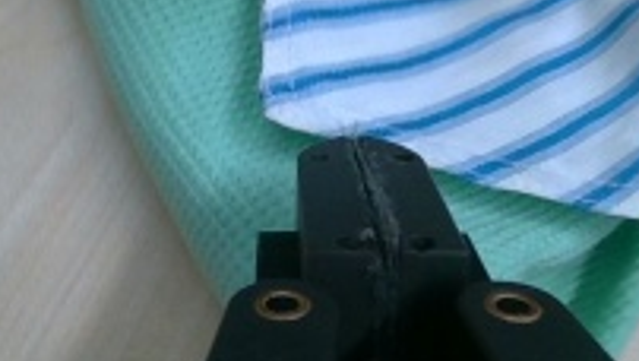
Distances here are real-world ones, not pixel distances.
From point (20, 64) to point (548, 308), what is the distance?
0.131 m

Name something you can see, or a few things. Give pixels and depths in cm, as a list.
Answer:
- green cloth [166, 74]: 11.8 cm

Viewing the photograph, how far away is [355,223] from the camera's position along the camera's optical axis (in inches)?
3.28

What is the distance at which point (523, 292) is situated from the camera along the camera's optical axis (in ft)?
0.245

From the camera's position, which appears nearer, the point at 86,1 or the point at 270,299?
the point at 270,299

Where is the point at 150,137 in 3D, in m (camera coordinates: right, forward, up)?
(-0.029, 0.118, 0.007)

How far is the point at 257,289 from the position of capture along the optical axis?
0.074 meters

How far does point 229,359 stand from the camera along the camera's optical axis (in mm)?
63

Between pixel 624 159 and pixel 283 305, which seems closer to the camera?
pixel 283 305

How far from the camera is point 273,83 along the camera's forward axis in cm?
13.3

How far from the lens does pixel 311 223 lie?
0.274 ft

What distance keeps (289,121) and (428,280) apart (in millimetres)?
54

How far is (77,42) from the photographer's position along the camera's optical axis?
161 mm

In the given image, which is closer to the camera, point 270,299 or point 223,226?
point 270,299

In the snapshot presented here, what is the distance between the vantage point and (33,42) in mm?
158

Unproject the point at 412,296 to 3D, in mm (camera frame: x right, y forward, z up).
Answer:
(10, 78, -13)

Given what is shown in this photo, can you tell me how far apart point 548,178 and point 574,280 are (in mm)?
26
